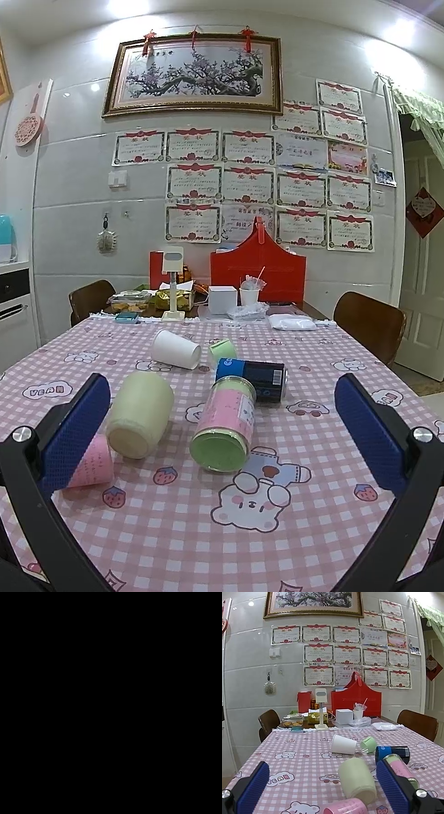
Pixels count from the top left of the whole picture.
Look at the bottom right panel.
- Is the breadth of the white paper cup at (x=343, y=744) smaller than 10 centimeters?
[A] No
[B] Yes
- [B] Yes
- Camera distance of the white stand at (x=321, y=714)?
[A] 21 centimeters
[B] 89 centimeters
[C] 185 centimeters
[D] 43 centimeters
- [B] 89 centimeters
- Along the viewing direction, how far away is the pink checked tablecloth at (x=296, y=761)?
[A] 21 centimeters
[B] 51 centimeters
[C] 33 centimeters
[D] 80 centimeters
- [B] 51 centimeters
